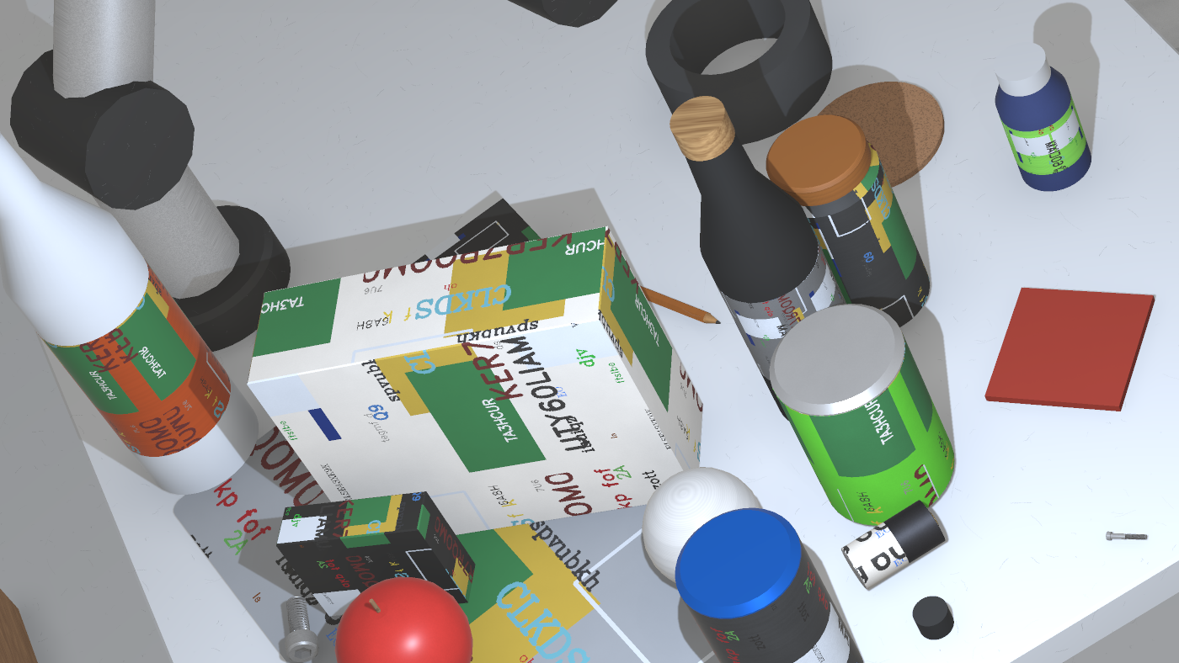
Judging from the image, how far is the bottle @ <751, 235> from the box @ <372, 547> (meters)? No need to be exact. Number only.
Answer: 0.3
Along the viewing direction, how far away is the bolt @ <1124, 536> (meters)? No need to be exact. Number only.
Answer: 1.5
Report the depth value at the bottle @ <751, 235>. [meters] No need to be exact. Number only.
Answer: 1.5
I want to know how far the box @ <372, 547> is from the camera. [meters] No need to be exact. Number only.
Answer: 1.6
